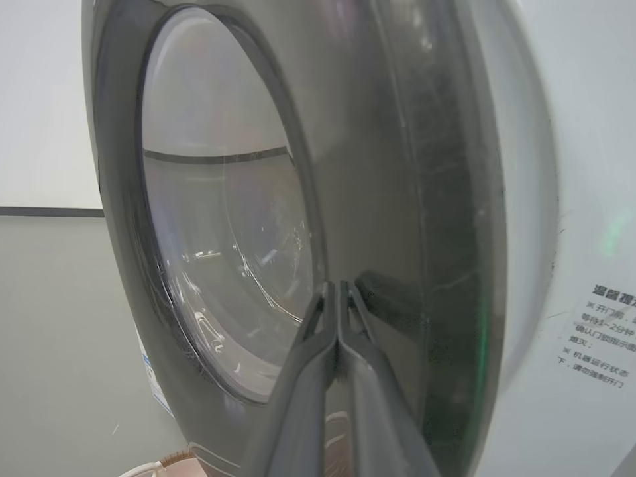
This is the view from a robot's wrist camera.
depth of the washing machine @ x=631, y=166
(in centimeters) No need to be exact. Around 12 centimeters.
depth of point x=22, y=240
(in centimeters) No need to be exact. Around 115 centimeters.
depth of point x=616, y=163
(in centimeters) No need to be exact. Around 12 centimeters.
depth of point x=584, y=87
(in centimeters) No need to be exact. Around 12 centimeters.
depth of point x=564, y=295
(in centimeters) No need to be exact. Around 15 centimeters.
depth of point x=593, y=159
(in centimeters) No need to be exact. Around 13 centimeters.
